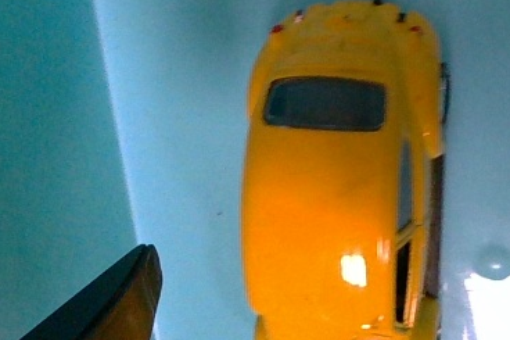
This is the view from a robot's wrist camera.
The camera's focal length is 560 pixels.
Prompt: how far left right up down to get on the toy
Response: Left: 0.6 cm, up: 0.7 cm.

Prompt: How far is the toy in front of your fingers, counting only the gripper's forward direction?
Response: 0.6 cm.

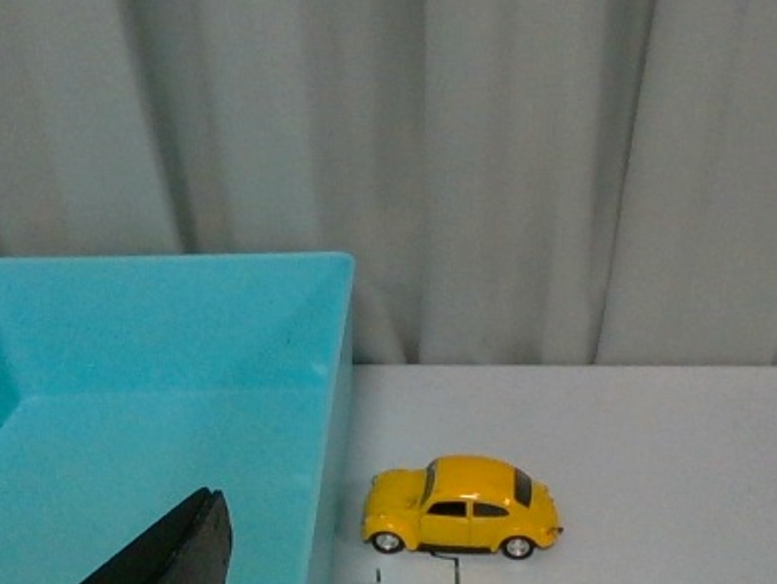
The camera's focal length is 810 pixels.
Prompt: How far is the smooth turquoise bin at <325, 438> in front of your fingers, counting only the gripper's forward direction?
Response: 20.5 cm.

